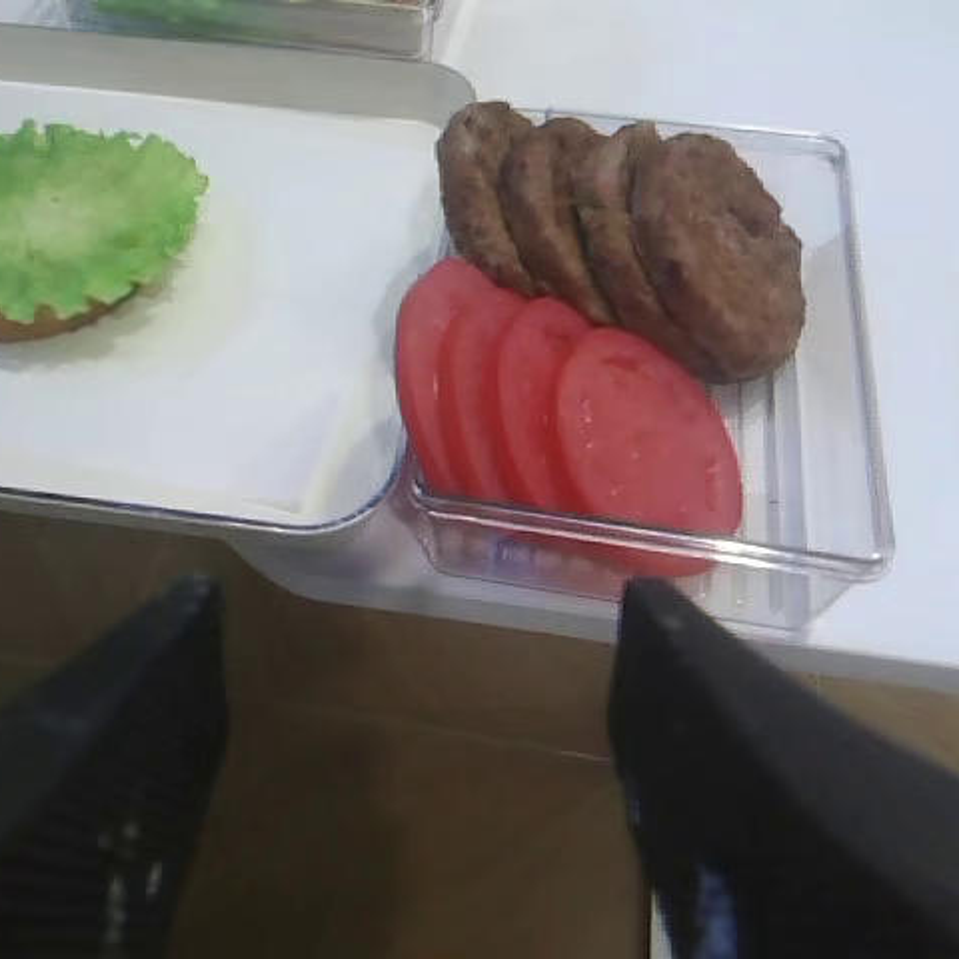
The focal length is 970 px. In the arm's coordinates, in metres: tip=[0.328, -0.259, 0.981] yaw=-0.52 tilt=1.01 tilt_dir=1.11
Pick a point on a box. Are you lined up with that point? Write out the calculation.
Box: at (848, 360)
Where the gripper would land, going straight down: (467, 915)
Error right in the image ≈ 0.126 m
Error up in the image ≈ 0.156 m
Image right, in the arm's axes = (cos(yaw), sin(yaw)) = (cos(-0.52), sin(-0.52)) = (0.868, -0.497)
Image up, in the arm's axes = (-sin(yaw), cos(yaw)) = (0.497, 0.868)
Move = error right × image right + error up × image up = 0.126 × (0.868, -0.497) + 0.156 × (0.497, 0.868) = (0.187, 0.073) m
Goal = tip + move = (0.328, -0.259) + (0.187, 0.073) = (0.515, -0.186) m
Distance to move = √(0.187² + 0.073²) = 0.201 m
Lined up (within 0.02 m)? 0.201 ≥ 0.02, so no
